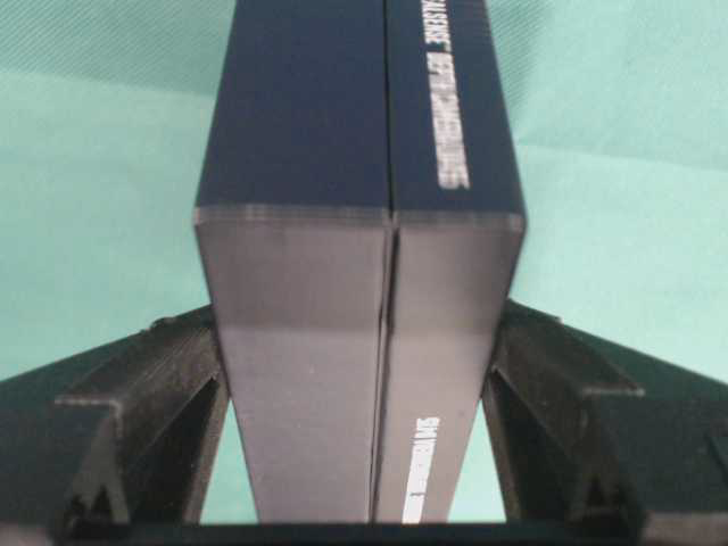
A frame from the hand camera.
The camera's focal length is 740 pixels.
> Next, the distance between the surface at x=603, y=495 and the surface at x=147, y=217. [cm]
around 20.6 centimetres
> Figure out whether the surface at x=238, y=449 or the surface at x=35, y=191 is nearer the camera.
the surface at x=35, y=191
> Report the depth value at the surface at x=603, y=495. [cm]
around 9.0 centimetres
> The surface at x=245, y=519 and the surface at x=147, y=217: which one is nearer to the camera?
the surface at x=147, y=217
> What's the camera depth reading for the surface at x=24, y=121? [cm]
around 24.4 centimetres
